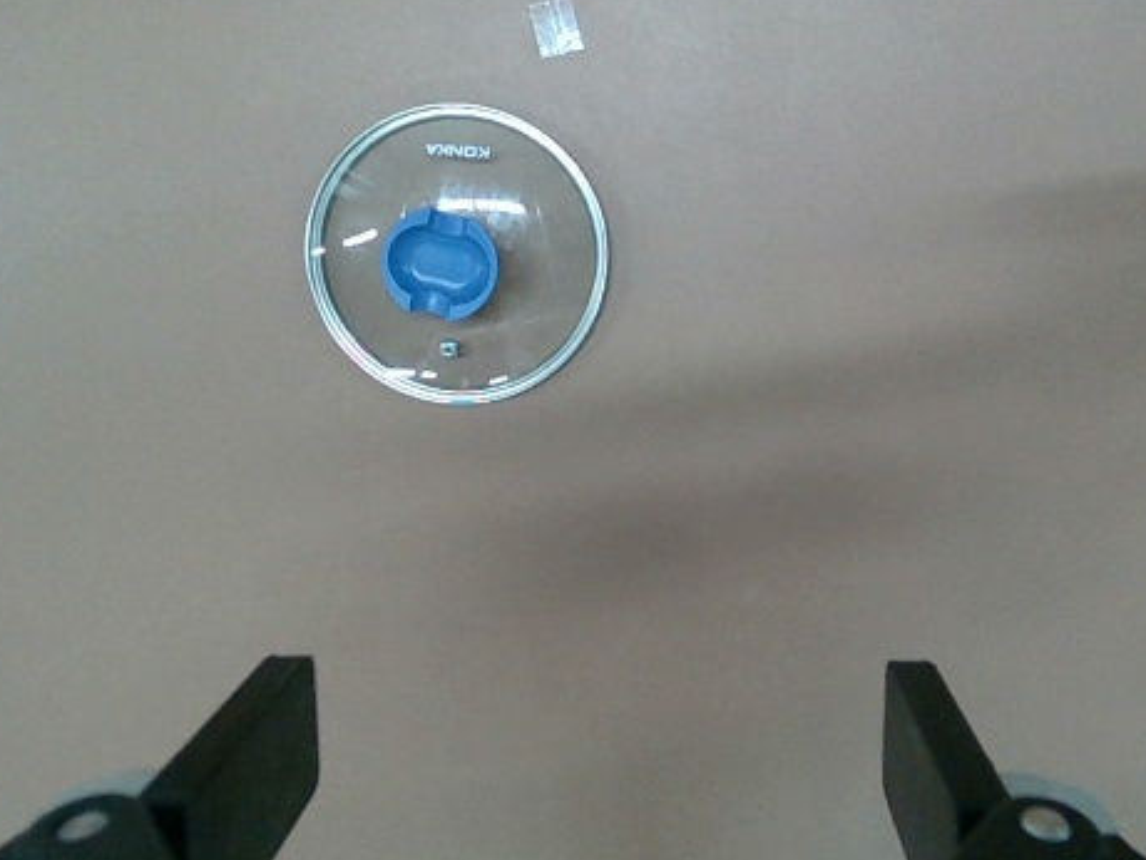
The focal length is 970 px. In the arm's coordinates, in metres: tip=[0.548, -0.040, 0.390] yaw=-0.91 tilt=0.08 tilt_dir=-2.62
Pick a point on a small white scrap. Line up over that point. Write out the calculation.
Small white scrap: at (555, 23)
Spot straight below the gripper: (656, 309)
Gap right in the picture ~ -0.054 m
Gap up in the picture ~ 0.162 m
Picture right, in the arm's axes = (cos(yaw), sin(yaw)) = (cos(-0.91), sin(-0.91)) = (0.614, -0.790)
Picture up, in the arm's axes = (-sin(yaw), cos(yaw)) = (0.790, 0.614)
Move = gap right * picture right + gap up * picture up = -0.054 * (0.614, -0.790) + 0.162 * (0.790, 0.614) = (0.095, 0.142) m
Goal = tip + move = (0.548, -0.040) + (0.095, 0.142) = (0.643, 0.102) m
Distance to move = sqrt(0.095**2 + 0.142**2) = 0.171 m
Lined up to begin with (within 0.02 m)? 0.171 >= 0.02, so no
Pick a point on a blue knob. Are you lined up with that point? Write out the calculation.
Blue knob: at (441, 264)
Spot straight below the gripper: (656, 309)
Gap right in the picture ~ -0.112 m
Gap up in the picture ~ 0.034 m
Picture right, in the arm's axes = (cos(yaw), sin(yaw)) = (cos(-0.91), sin(-0.91)) = (0.614, -0.790)
Picture up, in the arm's axes = (-sin(yaw), cos(yaw)) = (0.790, 0.614)
Move = gap right * picture right + gap up * picture up = -0.112 * (0.614, -0.790) + 0.034 * (0.790, 0.614) = (-0.042, 0.109) m
Goal = tip + move = (0.548, -0.040) + (-0.042, 0.109) = (0.506, 0.069) m
Distance to move = sqrt((-0.042)**2 + 0.109**2) = 0.117 m
Lined up (within 0.02 m)? 0.117 >= 0.02, so no
